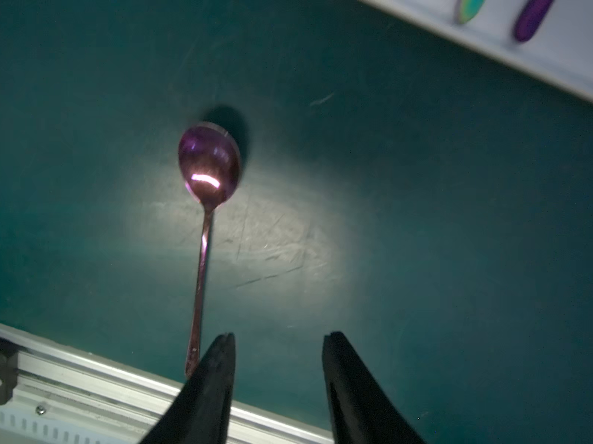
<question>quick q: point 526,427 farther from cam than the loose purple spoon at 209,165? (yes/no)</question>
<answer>yes</answer>
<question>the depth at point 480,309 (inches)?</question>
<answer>8.2 in</answer>
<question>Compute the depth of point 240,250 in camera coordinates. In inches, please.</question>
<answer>7.2 in</answer>
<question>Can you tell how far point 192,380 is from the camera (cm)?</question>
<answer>6.9 cm</answer>
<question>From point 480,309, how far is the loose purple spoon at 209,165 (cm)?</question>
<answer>22.5 cm</answer>
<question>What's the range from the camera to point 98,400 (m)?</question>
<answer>0.223 m</answer>
